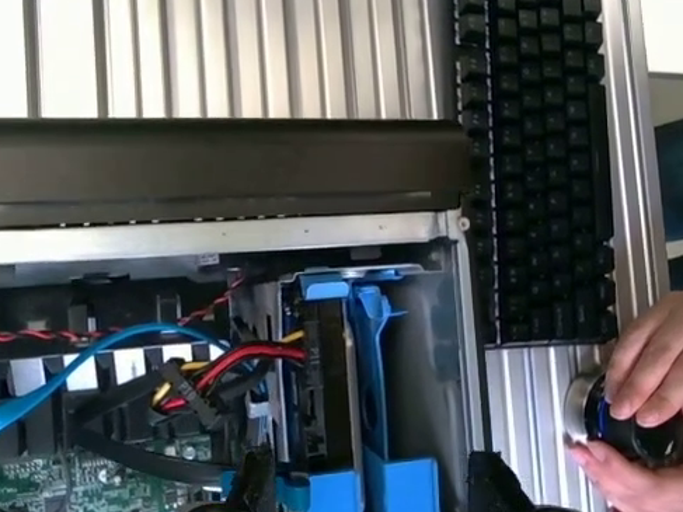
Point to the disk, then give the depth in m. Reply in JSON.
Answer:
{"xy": [331, 399], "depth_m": 0.209}

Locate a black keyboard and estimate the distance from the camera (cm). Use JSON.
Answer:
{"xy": [532, 125], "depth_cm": 38.5}

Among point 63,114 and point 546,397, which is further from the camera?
point 546,397

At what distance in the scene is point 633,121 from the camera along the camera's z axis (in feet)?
1.485

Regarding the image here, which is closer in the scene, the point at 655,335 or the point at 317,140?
the point at 317,140

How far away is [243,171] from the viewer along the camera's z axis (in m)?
0.187

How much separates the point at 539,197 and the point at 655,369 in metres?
0.135

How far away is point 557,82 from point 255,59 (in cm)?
21.6

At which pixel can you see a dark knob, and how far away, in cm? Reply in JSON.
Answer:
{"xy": [629, 425], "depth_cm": 37.5}

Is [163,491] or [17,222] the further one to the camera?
[163,491]

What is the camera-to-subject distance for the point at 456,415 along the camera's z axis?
0.746ft

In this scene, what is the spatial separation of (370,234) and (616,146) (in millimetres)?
334

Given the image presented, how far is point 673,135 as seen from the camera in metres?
0.685

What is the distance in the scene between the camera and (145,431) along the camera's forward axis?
0.794 feet

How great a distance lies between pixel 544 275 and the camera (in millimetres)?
384

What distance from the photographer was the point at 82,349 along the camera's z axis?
0.227 meters

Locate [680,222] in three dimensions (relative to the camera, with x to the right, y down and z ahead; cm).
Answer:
(43.5, -4.3, 71.4)

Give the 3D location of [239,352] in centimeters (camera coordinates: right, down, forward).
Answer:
(-3.2, 3.0, 17.2)

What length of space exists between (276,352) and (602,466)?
31.0cm

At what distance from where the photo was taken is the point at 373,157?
0.662 feet
